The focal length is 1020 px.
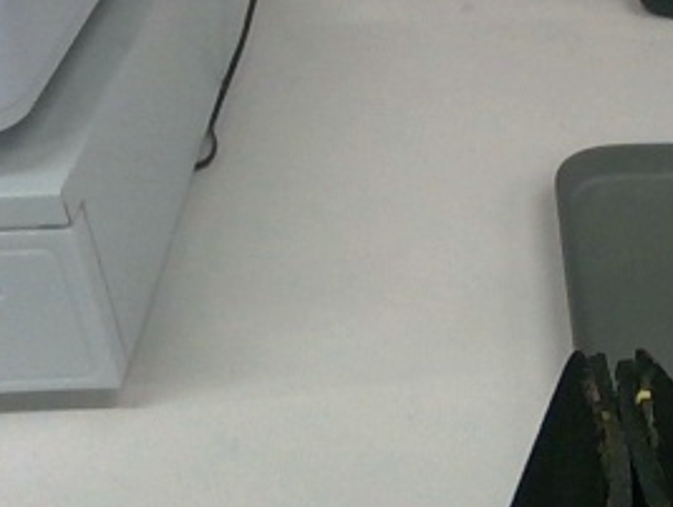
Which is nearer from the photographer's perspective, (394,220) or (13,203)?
(13,203)

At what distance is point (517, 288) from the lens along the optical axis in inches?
18.46

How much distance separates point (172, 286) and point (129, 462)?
10.5cm

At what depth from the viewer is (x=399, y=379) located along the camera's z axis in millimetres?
432

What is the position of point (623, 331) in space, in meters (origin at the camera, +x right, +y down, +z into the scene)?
(0.124, 0.034, 0.431)

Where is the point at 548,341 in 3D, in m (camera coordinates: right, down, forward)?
(0.092, 0.038, 0.439)

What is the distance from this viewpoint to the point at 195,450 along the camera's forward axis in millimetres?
416

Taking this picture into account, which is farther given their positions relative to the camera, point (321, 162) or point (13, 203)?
point (321, 162)

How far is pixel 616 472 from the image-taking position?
0.09 m

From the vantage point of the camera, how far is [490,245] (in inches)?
19.50

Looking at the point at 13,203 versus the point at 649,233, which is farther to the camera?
the point at 649,233

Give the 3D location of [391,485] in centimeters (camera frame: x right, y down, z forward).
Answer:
(2.2, 8.6, 39.1)

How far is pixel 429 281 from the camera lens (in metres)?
0.48

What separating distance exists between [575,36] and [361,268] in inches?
10.90

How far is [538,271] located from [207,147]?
0.695 feet

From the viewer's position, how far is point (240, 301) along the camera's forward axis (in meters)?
0.48

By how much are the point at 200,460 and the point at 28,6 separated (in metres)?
0.18

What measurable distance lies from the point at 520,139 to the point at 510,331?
6.33 inches

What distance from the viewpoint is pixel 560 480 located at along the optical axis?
0.08 meters

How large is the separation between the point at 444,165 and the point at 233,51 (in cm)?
17.3

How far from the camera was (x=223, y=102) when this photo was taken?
63.3 centimetres
